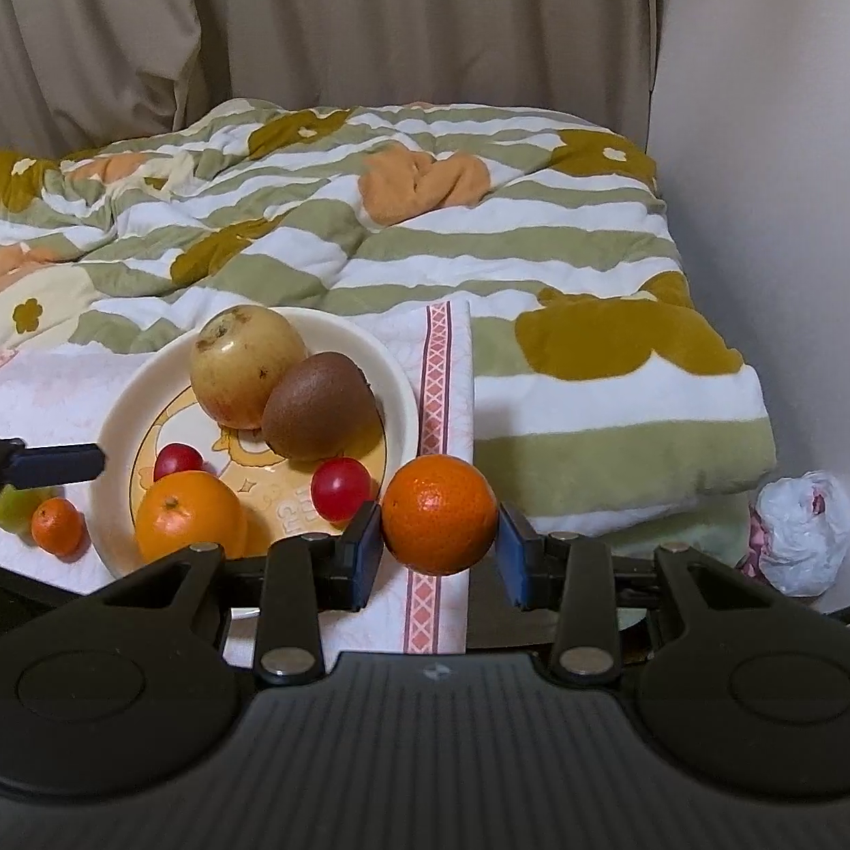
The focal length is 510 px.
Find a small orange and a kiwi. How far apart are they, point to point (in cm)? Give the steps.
Small orange: at (437, 502), depth ≈ 13.0 cm
Kiwi: at (320, 406), depth ≈ 25.5 cm
Offset across the image ≈ 6.3 cm
Depth offset = 25.5 − 13.0 = 12.5 cm
Distance = √(offset across the image² + depth offset²) = √(6.3² + 12.5²) = 14.0 cm
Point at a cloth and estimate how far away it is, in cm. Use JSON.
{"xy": [39, 397], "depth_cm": 33.3}
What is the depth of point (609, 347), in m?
0.45
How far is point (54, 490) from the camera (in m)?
0.28
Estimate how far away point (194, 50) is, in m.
0.93
